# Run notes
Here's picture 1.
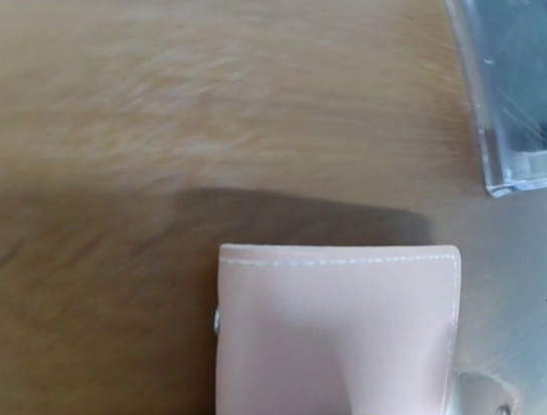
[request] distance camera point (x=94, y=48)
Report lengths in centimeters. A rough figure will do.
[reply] Approx. 8 cm.
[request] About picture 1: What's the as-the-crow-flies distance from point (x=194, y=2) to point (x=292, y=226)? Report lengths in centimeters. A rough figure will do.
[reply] Approx. 6 cm.
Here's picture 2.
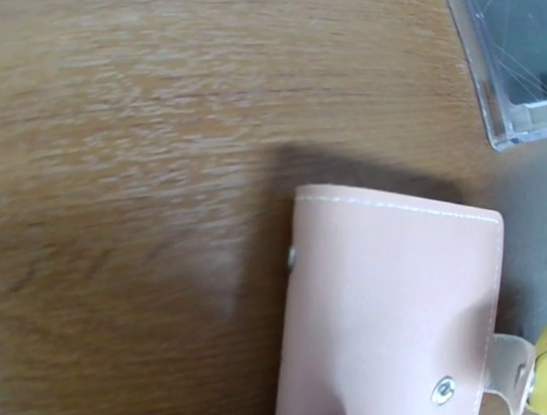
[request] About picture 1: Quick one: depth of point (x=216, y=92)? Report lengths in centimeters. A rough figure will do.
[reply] Approx. 9 cm.
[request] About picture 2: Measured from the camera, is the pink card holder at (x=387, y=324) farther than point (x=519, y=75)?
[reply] No.
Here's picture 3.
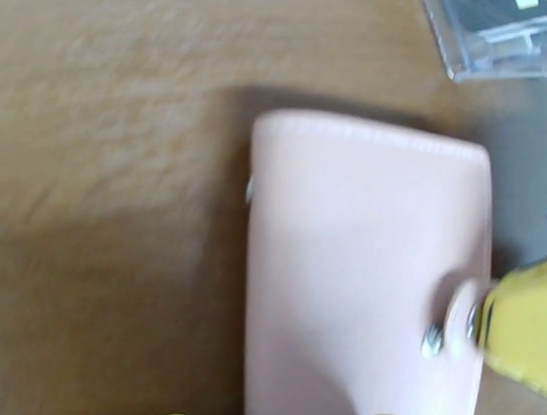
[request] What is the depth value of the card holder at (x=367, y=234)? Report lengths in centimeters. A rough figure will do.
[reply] Approx. 10 cm.
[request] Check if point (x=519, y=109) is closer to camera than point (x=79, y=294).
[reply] No.
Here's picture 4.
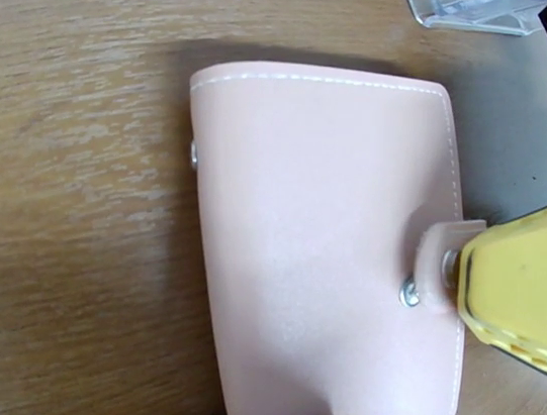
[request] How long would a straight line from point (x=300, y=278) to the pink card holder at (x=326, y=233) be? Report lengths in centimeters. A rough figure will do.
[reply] Approx. 1 cm.
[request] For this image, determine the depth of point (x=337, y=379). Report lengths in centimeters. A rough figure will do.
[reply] Approx. 9 cm.
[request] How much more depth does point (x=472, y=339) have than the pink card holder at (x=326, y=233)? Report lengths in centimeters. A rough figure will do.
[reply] Approx. 5 cm.
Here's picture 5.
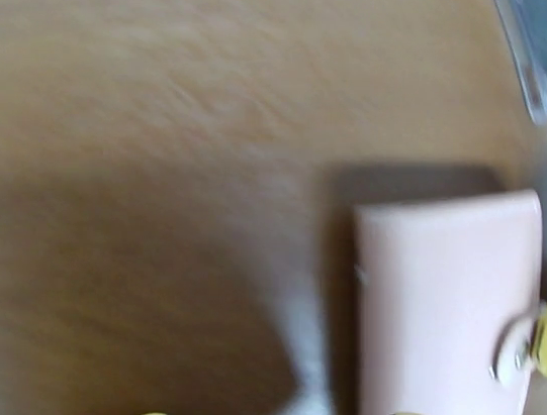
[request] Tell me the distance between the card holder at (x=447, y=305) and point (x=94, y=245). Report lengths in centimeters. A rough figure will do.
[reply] Approx. 9 cm.
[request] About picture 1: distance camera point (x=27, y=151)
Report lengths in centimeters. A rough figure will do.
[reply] Approx. 7 cm.
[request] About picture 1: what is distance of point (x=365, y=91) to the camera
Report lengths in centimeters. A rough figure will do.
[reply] Approx. 12 cm.
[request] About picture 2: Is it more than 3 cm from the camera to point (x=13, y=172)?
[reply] Yes.
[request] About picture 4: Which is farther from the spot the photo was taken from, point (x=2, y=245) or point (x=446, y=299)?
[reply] Point (x=446, y=299).
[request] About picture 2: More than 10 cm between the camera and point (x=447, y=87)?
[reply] Yes.
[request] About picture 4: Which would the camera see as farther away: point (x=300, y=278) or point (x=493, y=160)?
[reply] Point (x=493, y=160).
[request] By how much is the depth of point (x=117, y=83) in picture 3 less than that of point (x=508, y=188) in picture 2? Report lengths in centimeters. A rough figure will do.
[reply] 6 cm.
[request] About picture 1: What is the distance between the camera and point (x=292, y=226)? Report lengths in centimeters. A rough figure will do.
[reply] Approx. 10 cm.
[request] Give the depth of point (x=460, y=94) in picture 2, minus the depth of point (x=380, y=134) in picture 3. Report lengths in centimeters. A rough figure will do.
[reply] 4 cm.
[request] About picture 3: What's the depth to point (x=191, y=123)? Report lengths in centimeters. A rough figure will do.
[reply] Approx. 10 cm.
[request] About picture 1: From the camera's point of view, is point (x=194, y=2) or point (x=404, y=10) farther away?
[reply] Point (x=404, y=10).
